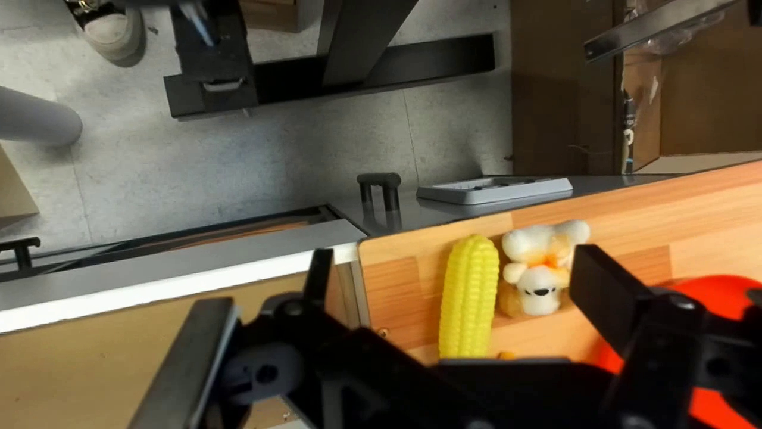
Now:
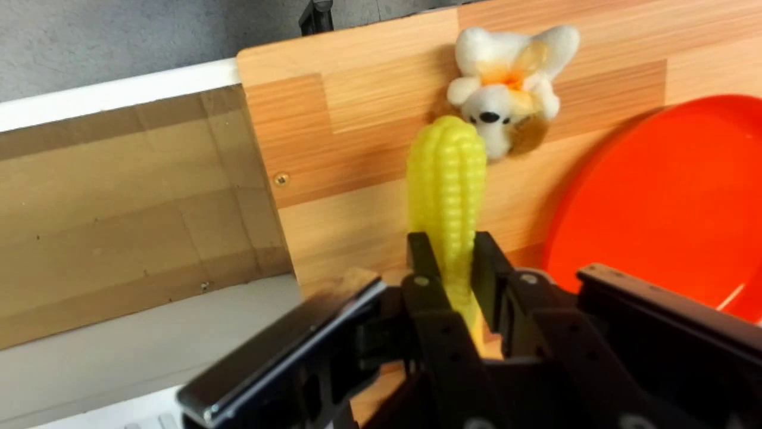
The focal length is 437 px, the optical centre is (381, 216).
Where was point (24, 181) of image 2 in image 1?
[168, 323]
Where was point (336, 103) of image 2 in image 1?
[425, 276]
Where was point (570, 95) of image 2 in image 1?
hidden
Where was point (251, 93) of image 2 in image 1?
[366, 270]
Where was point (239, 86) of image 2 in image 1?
[357, 264]
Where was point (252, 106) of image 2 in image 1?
[366, 279]
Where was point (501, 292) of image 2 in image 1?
on the gripper
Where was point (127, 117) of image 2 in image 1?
hidden
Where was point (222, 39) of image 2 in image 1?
[283, 185]
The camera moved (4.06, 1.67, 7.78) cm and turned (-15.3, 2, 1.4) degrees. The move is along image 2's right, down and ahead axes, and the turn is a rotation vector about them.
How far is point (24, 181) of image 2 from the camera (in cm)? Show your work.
In image 1: (168, 323)
Lens distortion: small
Without the rotation = (168, 323) rotated by (15.3, -2, -1.4) degrees = (157, 210)
Parallax in x = 157 - 24 = 133 px
Pixels from centre = 157 - 381 = -224 px
Depth = (focal length × move right - pixels from centre × move ahead) / parallax = (437 × 4.06 - (-224) × 7.78) / 133 = (1774.22 - (-1742.72)) / 133 = 3516.94 / 133 = 26.4 cm
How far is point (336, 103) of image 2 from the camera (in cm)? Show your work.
In image 1: (425, 276)
Lens distortion: small
Without the rotation = (425, 276) rotated by (15.3, -2, -1.4) degrees = (410, 158)
Parallax in x = 410 - 336 = 74 px
Pixels from centre = 410 - 381 = 29 px
Depth = (focal length × move right - pixels from centre × move ahead) / parallax = (437 × 4.06 - 29 × 7.78) / 74 = (1774.22 - 225.62) / 74 = 1548.6 / 74 = 20.9 cm
